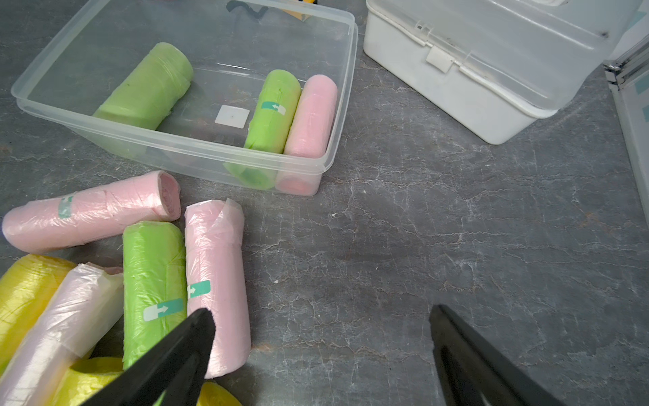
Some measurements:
What's the lateral misalignment of the green roll at [154, 244] relative to the jaws, in inches?
Answer: left 6.0 inches
Required end-effector translation to the white sticker at [233, 116], in inches?
Answer: left 4.9 inches / up 1.6 inches / forward 10.5 inches
Tool tip moves 3 inches along its heading. Still short of the green roll at [154, 244] afterwards?
Answer: yes
distance left right from fingers to the pink roll at [57, 223], in inches?
Answer: left 9.7 inches
10 inches forward along the gripper axis — would that still leave it short of the pink roll at [57, 223]?
Answer: no
